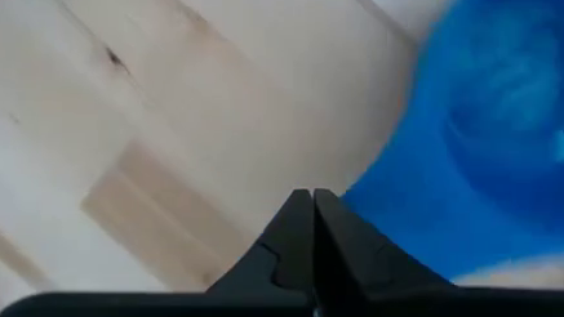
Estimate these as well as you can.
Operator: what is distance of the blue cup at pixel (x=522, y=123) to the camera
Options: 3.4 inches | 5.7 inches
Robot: 5.7 inches
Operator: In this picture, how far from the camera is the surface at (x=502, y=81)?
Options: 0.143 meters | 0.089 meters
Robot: 0.143 meters
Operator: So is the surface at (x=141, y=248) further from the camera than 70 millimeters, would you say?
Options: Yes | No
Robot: Yes
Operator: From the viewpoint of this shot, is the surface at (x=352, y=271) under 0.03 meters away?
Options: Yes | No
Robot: No
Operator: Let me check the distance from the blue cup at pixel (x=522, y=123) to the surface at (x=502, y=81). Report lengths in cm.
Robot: 1.6 centimeters
